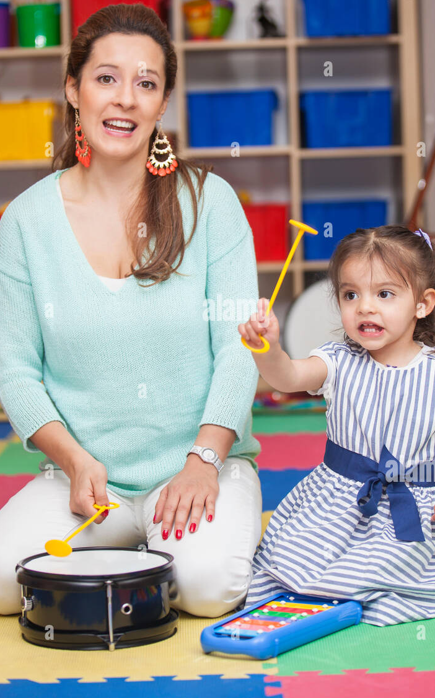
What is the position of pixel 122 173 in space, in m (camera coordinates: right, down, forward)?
(-0.16, -0.29, 1.55)

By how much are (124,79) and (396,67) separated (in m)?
2.60

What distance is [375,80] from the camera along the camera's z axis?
3.85 metres

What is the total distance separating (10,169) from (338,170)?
1373 mm

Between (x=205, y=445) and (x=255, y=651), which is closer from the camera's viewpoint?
(x=255, y=651)

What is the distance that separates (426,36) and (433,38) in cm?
15

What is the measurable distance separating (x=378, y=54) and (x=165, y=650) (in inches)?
124

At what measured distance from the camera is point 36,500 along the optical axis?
1466mm

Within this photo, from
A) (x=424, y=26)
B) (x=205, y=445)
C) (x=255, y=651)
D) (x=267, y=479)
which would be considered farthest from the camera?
(x=424, y=26)

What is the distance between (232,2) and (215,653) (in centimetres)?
307

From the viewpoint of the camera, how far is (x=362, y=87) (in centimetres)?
385

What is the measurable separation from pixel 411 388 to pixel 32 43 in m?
2.77

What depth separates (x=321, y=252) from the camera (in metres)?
3.70

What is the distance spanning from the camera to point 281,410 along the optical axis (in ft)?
10.8

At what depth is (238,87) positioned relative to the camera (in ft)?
12.9

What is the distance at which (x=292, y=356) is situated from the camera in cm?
340

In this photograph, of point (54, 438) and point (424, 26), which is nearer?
point (54, 438)

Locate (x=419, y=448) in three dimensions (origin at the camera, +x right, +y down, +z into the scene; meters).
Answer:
(0.31, 0.15, 1.42)

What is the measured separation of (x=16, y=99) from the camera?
3.97m

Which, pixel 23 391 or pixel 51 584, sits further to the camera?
pixel 23 391

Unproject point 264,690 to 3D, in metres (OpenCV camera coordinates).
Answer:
(0.06, 0.40, 1.10)

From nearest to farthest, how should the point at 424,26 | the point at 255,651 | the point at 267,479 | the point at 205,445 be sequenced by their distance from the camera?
1. the point at 255,651
2. the point at 205,445
3. the point at 267,479
4. the point at 424,26

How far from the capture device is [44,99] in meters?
3.86
